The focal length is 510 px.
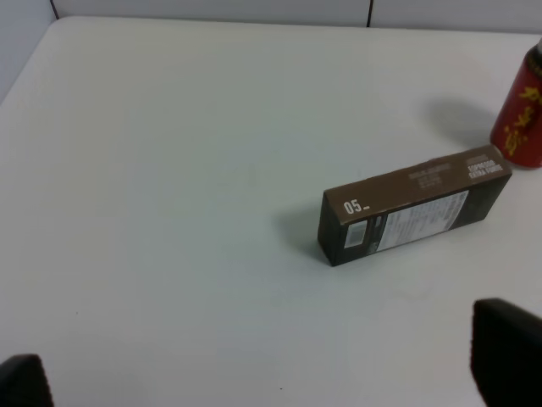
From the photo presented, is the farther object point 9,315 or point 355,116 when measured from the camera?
point 355,116

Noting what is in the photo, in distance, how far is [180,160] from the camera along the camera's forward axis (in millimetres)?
505

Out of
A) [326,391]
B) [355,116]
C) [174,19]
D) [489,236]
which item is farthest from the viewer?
[174,19]

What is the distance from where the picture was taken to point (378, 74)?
0.592 m

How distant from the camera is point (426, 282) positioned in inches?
16.43

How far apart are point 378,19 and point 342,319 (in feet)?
1.336

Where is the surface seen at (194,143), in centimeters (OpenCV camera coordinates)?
(-8.3, -6.4, 51.9)

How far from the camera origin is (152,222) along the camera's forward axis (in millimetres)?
455

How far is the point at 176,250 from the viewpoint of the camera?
1.434 feet

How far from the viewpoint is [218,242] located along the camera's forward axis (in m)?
0.442

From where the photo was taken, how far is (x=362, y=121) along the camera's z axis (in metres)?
0.541

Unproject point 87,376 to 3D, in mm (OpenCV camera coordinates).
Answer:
(-134, 121, 368)

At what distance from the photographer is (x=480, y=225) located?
0.454 meters

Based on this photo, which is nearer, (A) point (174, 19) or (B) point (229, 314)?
(B) point (229, 314)

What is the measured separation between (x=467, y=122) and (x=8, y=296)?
45.9 centimetres

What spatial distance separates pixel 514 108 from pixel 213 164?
0.281 metres

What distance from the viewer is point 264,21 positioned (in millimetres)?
653

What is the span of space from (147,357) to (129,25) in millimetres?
447

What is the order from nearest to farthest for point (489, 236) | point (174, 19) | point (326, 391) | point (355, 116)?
point (326, 391)
point (489, 236)
point (355, 116)
point (174, 19)

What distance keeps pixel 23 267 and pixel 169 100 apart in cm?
23.3

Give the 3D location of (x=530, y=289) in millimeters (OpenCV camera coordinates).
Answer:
(203, 66, 413)

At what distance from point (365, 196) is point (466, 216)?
0.109m

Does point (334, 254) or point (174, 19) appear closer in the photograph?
point (334, 254)
